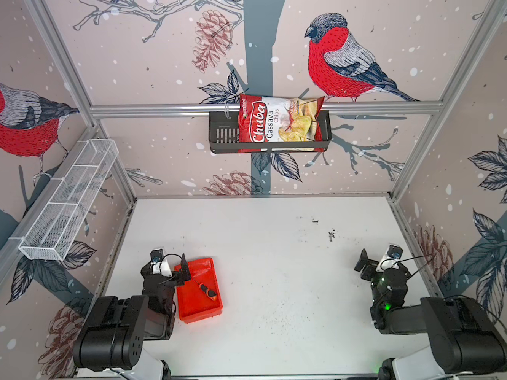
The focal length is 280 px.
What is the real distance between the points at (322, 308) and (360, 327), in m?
0.125
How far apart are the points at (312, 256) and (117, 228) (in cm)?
82.1
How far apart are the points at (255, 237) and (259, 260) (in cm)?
10.3
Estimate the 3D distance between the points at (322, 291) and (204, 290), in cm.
40.5
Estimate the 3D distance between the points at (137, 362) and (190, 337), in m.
0.395
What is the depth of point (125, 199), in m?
1.247
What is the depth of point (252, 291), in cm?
94.8
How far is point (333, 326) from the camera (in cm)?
87.5
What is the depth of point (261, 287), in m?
0.952
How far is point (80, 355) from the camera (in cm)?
44.8
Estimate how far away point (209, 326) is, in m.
0.877
